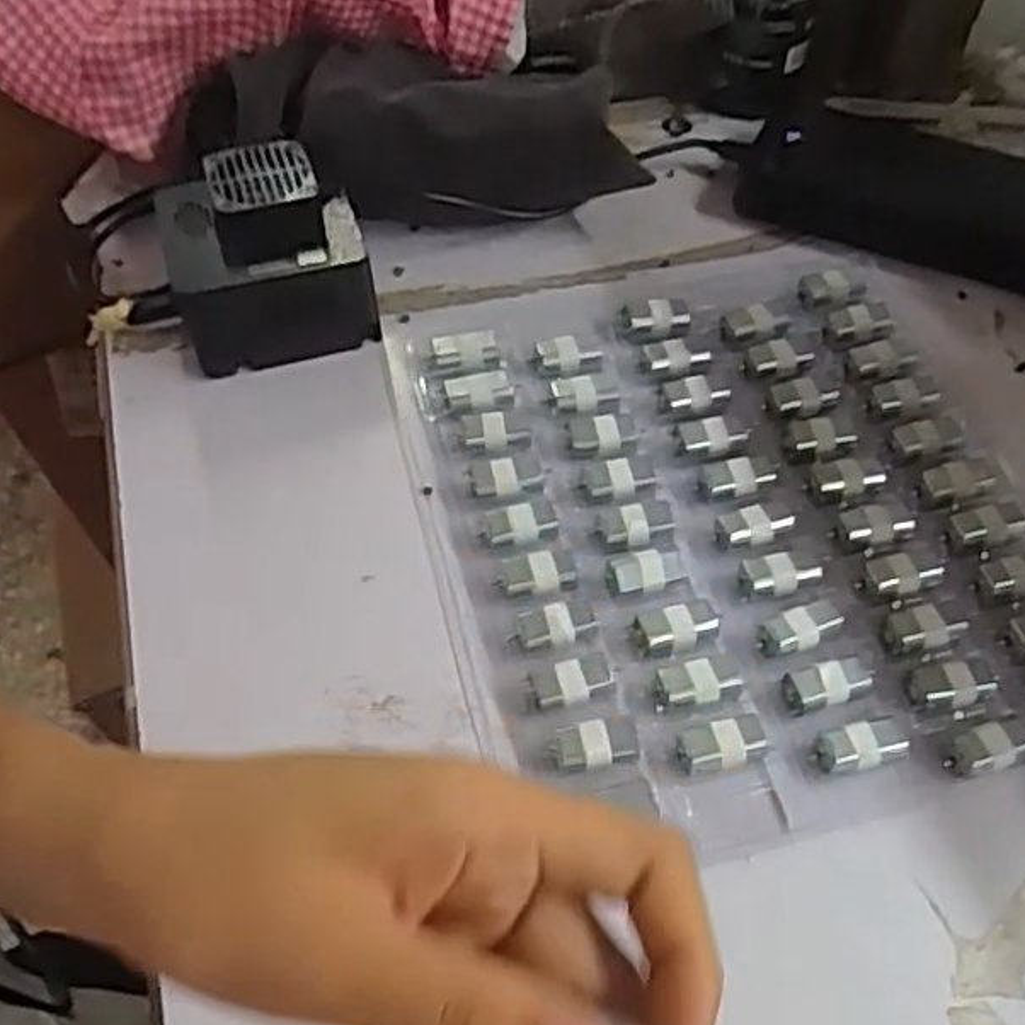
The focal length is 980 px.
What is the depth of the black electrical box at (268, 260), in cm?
41.7
